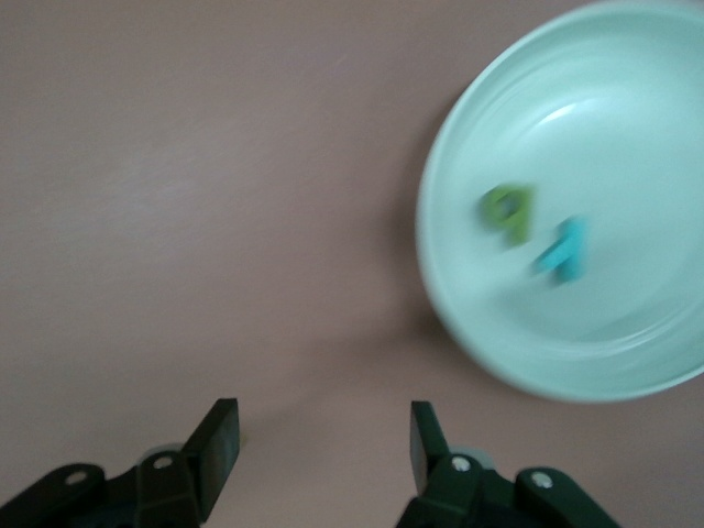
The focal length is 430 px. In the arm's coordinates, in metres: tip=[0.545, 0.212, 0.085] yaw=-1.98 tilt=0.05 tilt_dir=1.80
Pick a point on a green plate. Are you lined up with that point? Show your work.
Green plate: pixel (585, 116)
Where the gripper would land: (341, 343)
Error right in the picture ≈ 0.133 m
Error up in the picture ≈ 0.128 m
Picture right, in the arm's axes = (cos(yaw), sin(yaw)) = (cos(-1.98), sin(-1.98)) = (-0.398, -0.917)
Picture up, in the arm's axes = (-sin(yaw), cos(yaw)) = (0.917, -0.398)
Move = error right × picture right + error up × picture up = 0.133 × (-0.398, -0.917) + 0.128 × (0.917, -0.398) = (0.064, -0.173) m
Goal = tip + move = (0.545, 0.212) + (0.064, -0.173) = (0.609, 0.039) m
Length of the move = √(0.064² + (-0.173)²) = 0.184 m
Lined up (within 0.02 m)? 0.184 ≥ 0.02, so no
